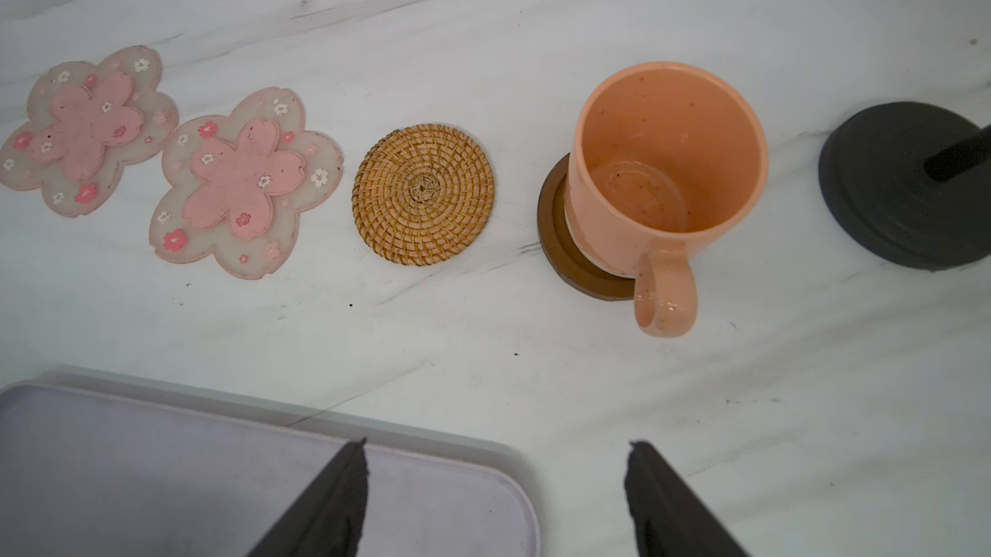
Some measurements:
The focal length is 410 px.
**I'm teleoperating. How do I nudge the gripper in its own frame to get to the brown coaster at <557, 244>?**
1.6 inches to the right, 1.6 inches down and 7.4 inches forward.

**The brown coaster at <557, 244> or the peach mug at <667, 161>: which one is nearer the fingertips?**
The brown coaster.

